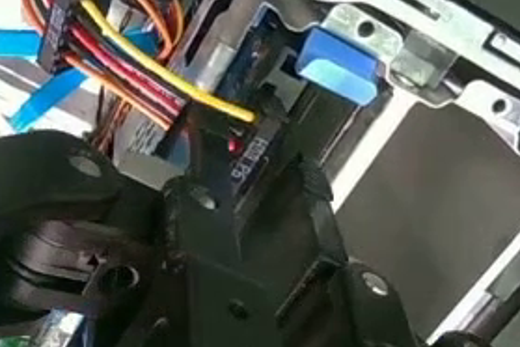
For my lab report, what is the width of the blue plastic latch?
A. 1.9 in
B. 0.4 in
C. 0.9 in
B
